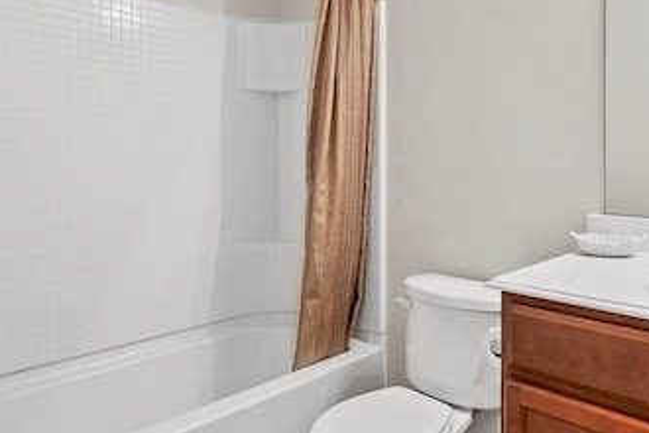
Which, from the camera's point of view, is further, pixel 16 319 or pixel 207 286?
pixel 207 286

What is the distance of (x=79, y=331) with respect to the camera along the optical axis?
221 centimetres

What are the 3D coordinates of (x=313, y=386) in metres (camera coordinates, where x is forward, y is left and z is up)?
(1.93, 0.01, -0.58)

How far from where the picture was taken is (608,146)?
1.36 m

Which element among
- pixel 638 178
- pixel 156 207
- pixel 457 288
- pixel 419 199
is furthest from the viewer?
pixel 156 207

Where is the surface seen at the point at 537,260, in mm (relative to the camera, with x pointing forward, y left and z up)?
(1598, -695, -146)

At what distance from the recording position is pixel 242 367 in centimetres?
256

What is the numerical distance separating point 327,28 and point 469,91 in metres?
0.65

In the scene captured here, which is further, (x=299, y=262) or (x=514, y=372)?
(x=299, y=262)

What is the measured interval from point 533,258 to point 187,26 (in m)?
1.77

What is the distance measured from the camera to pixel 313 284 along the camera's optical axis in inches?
84.0

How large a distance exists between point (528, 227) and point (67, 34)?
5.94ft

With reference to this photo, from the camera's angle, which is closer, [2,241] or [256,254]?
[2,241]

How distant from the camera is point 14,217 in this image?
2.07 metres

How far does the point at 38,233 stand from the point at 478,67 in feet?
5.45

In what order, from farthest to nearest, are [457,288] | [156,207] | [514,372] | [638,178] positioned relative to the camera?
[156,207], [457,288], [638,178], [514,372]

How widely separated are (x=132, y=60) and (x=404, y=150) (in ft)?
3.79

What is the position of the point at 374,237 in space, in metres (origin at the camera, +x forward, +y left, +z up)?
(2.17, -0.22, -0.08)

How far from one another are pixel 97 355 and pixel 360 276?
1.01 metres

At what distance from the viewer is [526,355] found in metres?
1.05

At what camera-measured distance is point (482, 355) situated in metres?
1.56

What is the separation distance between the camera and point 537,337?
1.02m

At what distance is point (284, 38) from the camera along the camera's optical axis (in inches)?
100
